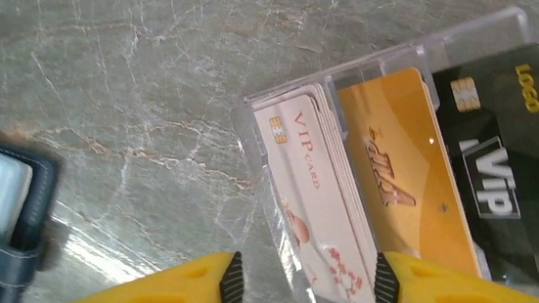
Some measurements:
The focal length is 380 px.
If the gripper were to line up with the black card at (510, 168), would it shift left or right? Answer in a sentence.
Measured against the claw, the black card at (510, 168) lies right.
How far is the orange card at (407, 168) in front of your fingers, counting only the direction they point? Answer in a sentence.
Along where the gripper points, the separation between its tips and the orange card at (407, 168) is 54 mm.
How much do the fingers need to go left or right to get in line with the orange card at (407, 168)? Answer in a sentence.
The lateral offset of the orange card at (407, 168) from the gripper fingertips is 37 mm right.
